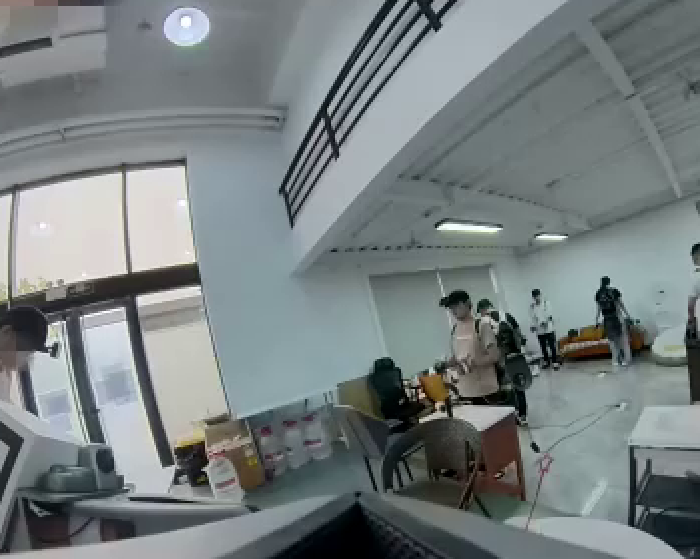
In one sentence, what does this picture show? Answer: It shows a large white room with several people standing among tables and chairs, seen through a wide-angle camera.
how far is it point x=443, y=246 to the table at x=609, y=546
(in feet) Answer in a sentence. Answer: The distance separating point x=443, y=246 and the table at x=609, y=546 is roughly 18.4ft.
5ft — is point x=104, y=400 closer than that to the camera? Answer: no
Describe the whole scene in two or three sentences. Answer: This is a wide, distorted view of a bright indoor space with white walls, a raised level with a dark railing, and tall windows on the left. Several people are standing around, and there are tables, chairs and an orange sofa on the shiny grey floor. Plastic jugs and a cardboard box sit near the wall.
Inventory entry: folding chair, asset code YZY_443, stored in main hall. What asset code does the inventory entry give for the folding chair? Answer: The asset code for the folding chair is YZY_443.
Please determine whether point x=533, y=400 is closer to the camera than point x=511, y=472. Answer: no
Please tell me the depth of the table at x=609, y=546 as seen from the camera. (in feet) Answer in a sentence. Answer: The table at x=609, y=546 appears at a camera distance of 1.1ft.
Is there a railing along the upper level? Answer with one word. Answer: Yes
